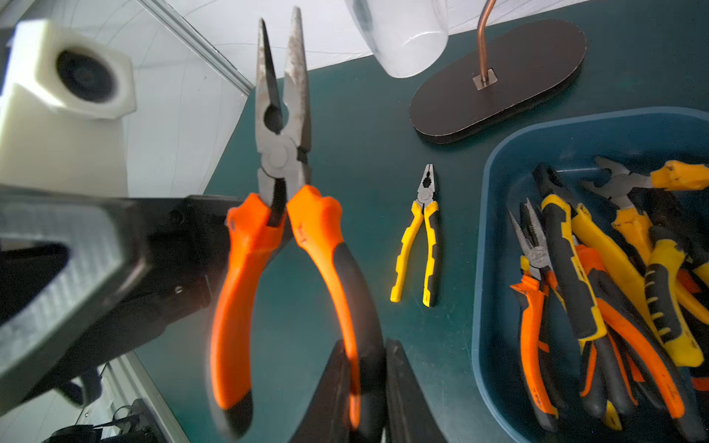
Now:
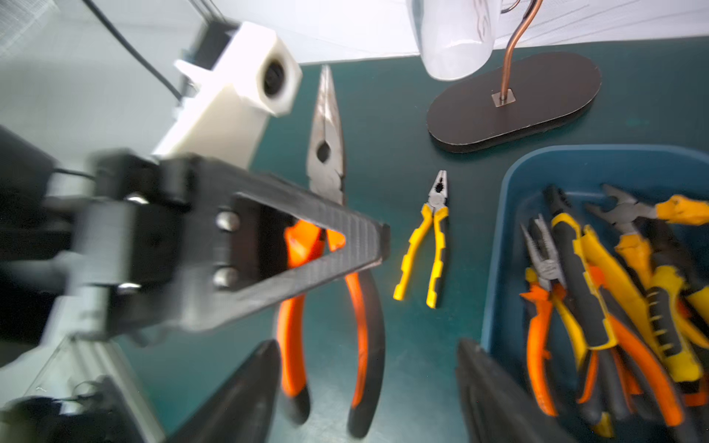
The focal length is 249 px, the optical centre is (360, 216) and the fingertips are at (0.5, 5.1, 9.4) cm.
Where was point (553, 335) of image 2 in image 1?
[553, 326]
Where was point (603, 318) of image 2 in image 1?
[592, 306]
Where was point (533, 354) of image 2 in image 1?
[526, 348]
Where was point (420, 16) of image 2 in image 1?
[367, 19]
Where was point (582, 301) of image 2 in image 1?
[570, 289]
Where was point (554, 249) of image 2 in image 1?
[542, 235]
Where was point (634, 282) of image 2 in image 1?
[632, 260]
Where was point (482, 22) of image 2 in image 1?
[436, 11]
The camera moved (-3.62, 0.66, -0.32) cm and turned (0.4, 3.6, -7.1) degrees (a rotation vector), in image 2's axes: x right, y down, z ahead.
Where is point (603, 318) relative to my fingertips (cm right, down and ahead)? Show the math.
Same point in image 1: (592, 306)
Lens distortion: small
With the camera's turn undone = (592, 306) rotated by (-0.4, -3.6, 7.1) degrees = (553, 329)
Parallax in x = 553 - 603 = -50 px
Pixels from centre = 553 - 360 = 193 px
Depth = (focal length * move right - pixels from centre * move ahead) / parallax = (249 * (-3.62) - 193 * (-0.32)) / (-50) = (-901.38 - (-61.76)) / (-50) = -839.62 / (-50) = 16.8 cm
Right of the camera ~ 16.4 cm
Down from the camera ~ 6.5 cm
From the fingertips = (right, down, depth) - fingertips = (16.4, 6.5, 16.8) - (0.5, 5.1, 9.4) = (15.9, 1.4, 7.4) cm
Would closing now pinch that exact spot? no
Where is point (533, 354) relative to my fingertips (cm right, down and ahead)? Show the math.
Same point in image 1: (526, 348)
Lens distortion: small
With the camera's turn undone = (526, 348) rotated by (-0.4, -3.6, 7.1) degrees = (488, 363)
Parallax in x = 488 - 533 = -45 px
Pixels from centre = 488 - 360 = 128 px
Depth = (focal length * move right - pixels from centre * move ahead) / parallax = (249 * (-3.62) - 128 * (-0.32)) / (-45) = (-901.38 - (-40.96)) / (-45) = -860.42 / (-45) = 19.1 cm
Right of the camera ~ 13.3 cm
Down from the camera ~ 9.9 cm
From the fingertips = (right, down, depth) - fingertips = (13.3, 9.9, 19.1) - (0.5, 5.1, 9.4) = (12.8, 4.8, 9.7) cm
Would closing now pinch that exact spot? no
